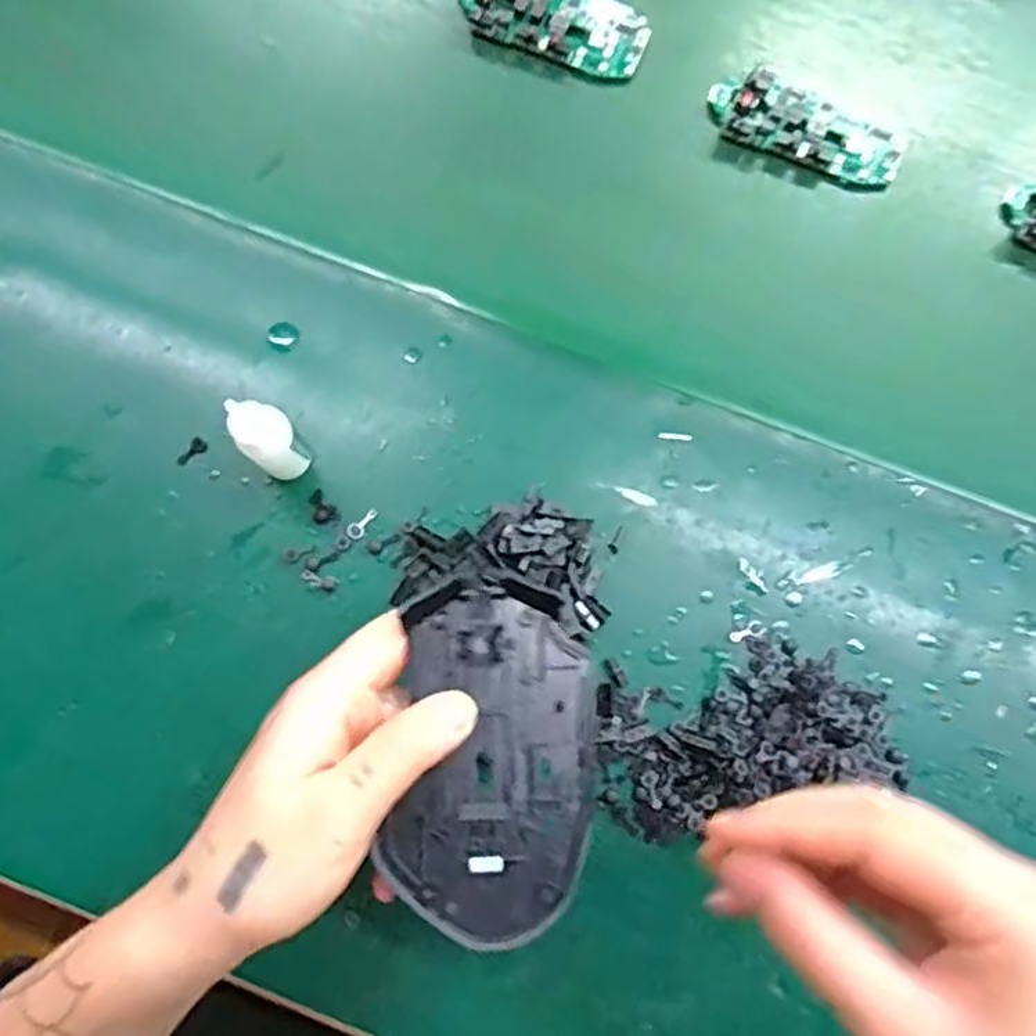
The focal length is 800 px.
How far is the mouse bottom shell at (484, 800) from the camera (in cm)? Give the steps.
Edge pixels: (513, 595), (467, 949)
Physical size ≈ 12.2 cm
Apparent size = √((513 - 467)² + (949 - 595)²) = 357 px
Depth = focal length × physical size / apparent size = 800 × 12.2 / 357 = 27.3 cm
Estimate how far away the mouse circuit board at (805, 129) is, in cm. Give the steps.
Edge pixels: (712, 86), (894, 180)
Physical size ≈ 10.3 cm
Apparent size = √((894 - 712)² + (180 - 86)²) = 205 px
Depth = focal length × physical size / apparent size = 800 × 10.3 / 205 = 40.2 cm
